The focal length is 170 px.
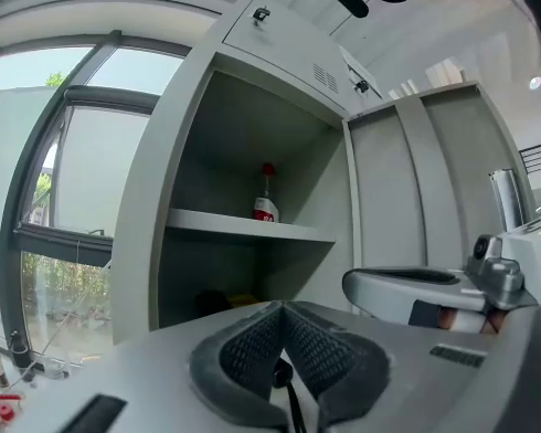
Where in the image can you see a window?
[60,215]

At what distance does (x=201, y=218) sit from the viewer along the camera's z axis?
0.617 ft

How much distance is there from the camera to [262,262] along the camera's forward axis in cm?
53.2

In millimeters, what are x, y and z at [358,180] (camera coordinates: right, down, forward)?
(147, -62, 256)

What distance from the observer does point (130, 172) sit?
0.11 metres

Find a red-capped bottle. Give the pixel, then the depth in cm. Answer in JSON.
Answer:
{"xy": [265, 204], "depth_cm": 45.4}

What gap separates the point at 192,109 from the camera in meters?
0.16

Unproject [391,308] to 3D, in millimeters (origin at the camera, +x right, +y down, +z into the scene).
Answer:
(82, 63, 88)

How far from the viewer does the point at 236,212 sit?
549 millimetres

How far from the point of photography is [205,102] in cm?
26.6

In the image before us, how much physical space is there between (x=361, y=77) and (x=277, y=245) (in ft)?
1.99

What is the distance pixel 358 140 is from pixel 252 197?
0.39 m

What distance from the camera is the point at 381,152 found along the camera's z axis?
23.2 cm

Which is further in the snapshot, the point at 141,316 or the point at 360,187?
the point at 360,187

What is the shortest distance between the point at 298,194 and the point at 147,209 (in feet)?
1.15

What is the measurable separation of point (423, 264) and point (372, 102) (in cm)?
48.6

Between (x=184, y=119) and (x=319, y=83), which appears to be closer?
(x=184, y=119)

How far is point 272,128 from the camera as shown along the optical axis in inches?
13.42

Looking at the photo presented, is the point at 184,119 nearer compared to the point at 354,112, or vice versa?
the point at 184,119
